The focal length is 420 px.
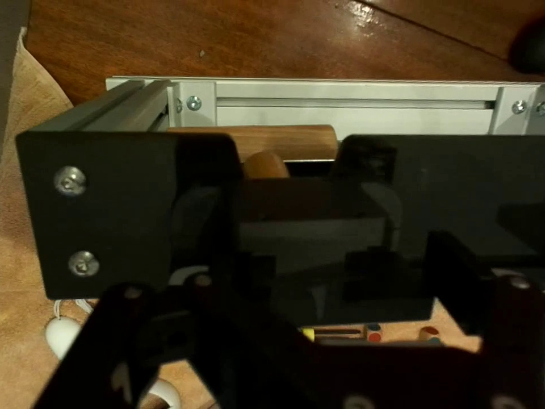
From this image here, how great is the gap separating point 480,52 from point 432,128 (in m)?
0.099

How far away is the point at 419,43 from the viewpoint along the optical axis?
16.86 inches

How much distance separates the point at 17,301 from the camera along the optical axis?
0.473 metres

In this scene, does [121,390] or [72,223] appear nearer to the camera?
[121,390]

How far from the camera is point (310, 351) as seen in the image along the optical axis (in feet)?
0.278

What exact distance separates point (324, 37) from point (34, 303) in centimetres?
43.7

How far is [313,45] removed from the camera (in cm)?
41.7

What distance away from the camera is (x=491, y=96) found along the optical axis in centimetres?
41.6

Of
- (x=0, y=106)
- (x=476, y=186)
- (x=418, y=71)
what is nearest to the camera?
(x=476, y=186)

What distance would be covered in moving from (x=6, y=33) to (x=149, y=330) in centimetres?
124.2

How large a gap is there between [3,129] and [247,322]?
1307 mm

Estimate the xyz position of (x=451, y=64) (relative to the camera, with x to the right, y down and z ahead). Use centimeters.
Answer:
(18.3, -14.4, 44.0)

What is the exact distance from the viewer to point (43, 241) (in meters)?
0.181

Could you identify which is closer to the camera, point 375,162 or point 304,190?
point 304,190

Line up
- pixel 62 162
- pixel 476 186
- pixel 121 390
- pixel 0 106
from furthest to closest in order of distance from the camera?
pixel 0 106 > pixel 476 186 > pixel 62 162 > pixel 121 390

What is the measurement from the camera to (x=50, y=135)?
0.167 m

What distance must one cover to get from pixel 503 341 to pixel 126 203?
0.478 feet

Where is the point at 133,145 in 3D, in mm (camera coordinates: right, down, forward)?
(-58, -25, 170)

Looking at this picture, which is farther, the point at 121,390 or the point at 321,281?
the point at 321,281

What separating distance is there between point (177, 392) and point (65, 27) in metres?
0.460

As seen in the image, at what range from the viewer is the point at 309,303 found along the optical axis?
14.5 cm

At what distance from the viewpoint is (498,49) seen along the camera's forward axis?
43.9 cm

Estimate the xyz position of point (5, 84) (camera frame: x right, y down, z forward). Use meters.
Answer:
(-0.721, -0.325, 1.093)
